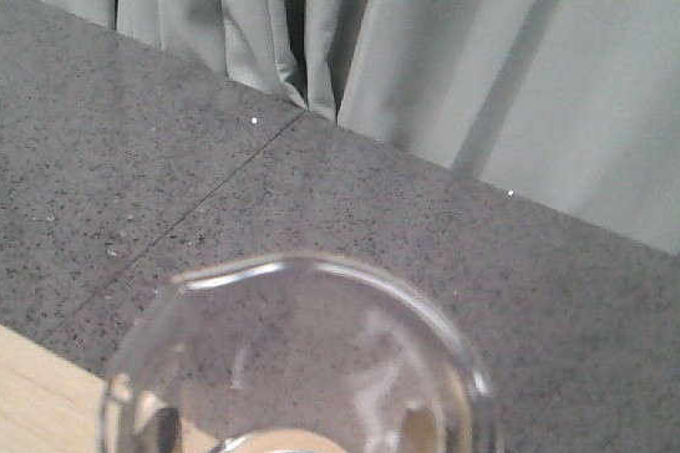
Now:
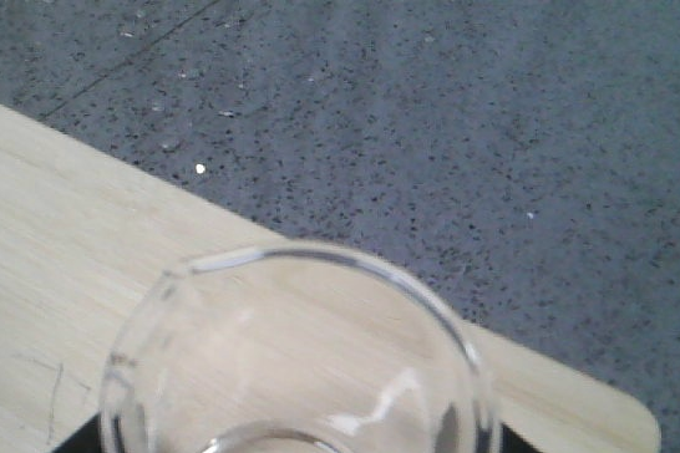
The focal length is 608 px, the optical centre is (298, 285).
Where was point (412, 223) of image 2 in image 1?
hidden
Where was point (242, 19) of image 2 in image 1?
[201, 237]
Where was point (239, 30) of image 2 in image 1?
[199, 247]
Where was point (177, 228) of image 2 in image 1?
hidden
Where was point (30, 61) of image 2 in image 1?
[38, 280]
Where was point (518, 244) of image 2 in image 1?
hidden
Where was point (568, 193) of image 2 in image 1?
hidden
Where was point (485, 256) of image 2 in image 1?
hidden
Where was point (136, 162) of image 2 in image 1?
hidden
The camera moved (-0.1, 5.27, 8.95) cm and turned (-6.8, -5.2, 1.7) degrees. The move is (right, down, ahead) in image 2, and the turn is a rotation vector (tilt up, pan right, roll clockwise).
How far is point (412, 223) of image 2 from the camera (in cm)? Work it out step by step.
Same point in image 1: hidden, so can't triangulate
Depth ≈ 21.2 cm
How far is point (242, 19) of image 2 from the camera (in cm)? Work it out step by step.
Same point in image 1: (201, 237)
Lens distortion: small
Corrected for the turn = (201, 237) rotated by (6.8, 5.2, -1.7) degrees = (253, 166)
Parallax in y = 166 - 19 = 147 px
Pixels from centre = 166 - 285 = -119 px
Depth = (focal length * move down - pixels from centre * move ahead) / parallax = (608 * 5.27 - (-119) * 8.95) / 147 = (3204.16 - (-1065.05)) / 147 = 4269.21 / 147 = 29.0 cm
